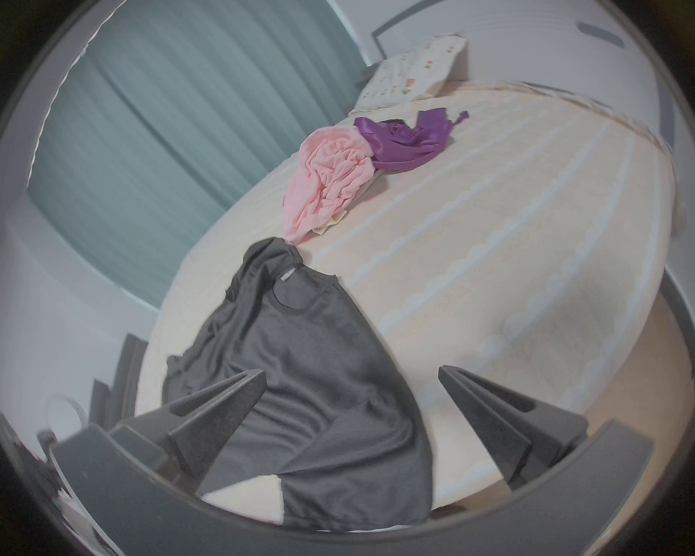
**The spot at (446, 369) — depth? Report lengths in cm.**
about 9.0 centimeters

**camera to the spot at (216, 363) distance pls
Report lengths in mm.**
about 270 millimeters

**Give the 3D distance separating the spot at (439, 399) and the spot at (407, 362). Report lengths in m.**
about 0.041 meters

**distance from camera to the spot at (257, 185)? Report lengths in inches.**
about 40.4 inches

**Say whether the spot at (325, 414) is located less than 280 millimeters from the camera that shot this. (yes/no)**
yes

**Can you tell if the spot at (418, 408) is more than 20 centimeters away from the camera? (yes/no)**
no

